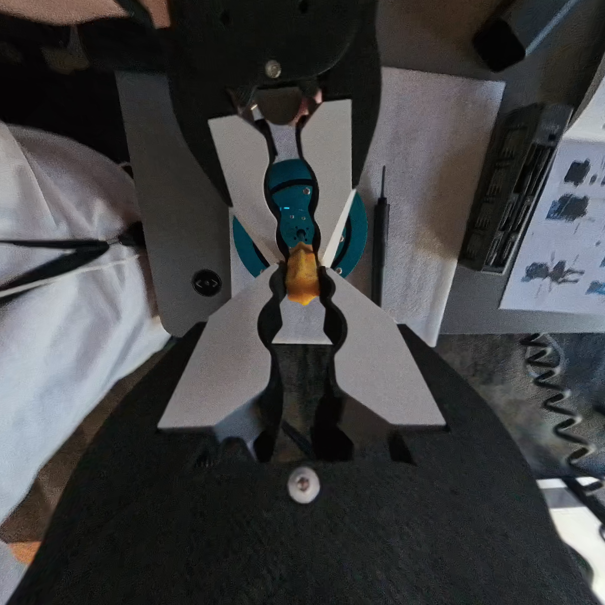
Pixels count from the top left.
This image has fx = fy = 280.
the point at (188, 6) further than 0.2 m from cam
no

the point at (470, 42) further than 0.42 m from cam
no

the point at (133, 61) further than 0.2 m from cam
yes

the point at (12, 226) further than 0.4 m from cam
no

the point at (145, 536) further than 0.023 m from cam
yes

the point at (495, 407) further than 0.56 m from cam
yes

